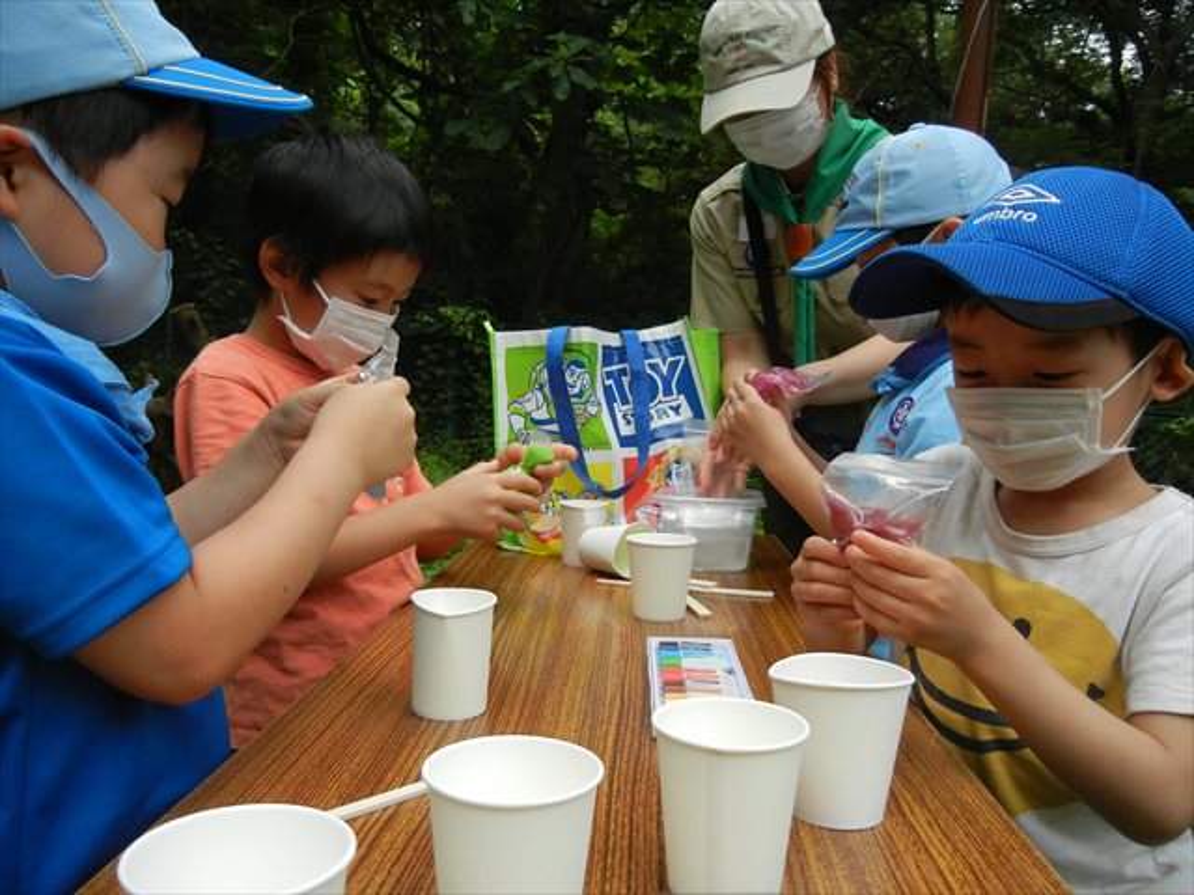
Query: In this picture, how far from the camera is the white paper cup at (844, 733)?
Result: around 67.2 centimeters
Query: How long is the white paper cup at (844, 733), measured along its longest visible side?
Result: around 9.8 centimeters
Query: The blue baseball cap at (907, 191) length?
Result: around 21.4 centimeters
Query: I'm wondering how far the plastic bag with pink contents at (883, 495) is from the white paper cup at (844, 733).
Result: around 17.9 centimeters
Query: From where this photo was taken, how far away is the plastic bag with pink contents at (883, 495)?
Result: around 78.7 centimeters
